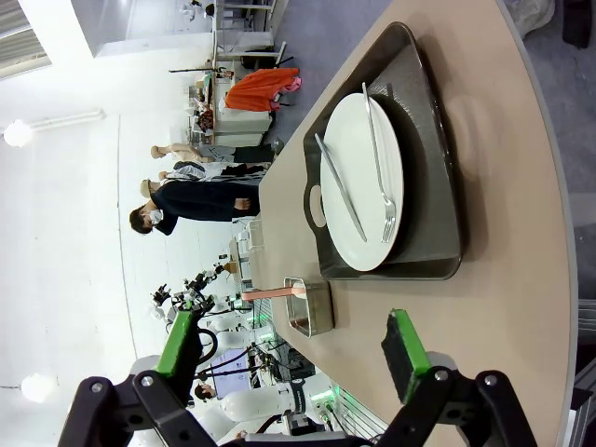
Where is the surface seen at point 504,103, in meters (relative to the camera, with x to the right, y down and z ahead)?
(0.180, -0.112, 0.243)

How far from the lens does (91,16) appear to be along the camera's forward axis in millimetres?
2789

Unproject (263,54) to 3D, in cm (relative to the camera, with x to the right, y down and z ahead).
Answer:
(-42.5, -208.4, 359.7)

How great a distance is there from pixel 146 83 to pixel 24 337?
13.044 feet

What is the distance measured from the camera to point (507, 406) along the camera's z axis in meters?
0.07

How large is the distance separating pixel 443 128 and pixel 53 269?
16.189 feet

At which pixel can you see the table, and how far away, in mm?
(503, 233), 266 mm

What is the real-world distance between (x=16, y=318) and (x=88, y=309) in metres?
1.26

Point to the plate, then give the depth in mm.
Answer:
[364,178], 478 mm

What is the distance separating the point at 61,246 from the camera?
12.432 feet

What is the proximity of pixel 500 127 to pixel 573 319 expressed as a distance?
0.18 metres

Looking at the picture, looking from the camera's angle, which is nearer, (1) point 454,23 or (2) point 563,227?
(2) point 563,227

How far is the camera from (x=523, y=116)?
0.23m

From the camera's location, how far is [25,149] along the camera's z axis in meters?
3.56

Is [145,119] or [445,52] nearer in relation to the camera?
[445,52]

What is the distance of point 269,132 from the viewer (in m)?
4.66

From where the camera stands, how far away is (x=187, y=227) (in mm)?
4416

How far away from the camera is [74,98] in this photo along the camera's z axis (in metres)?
3.55

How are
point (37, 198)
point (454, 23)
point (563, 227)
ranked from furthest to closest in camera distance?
point (37, 198) > point (454, 23) > point (563, 227)
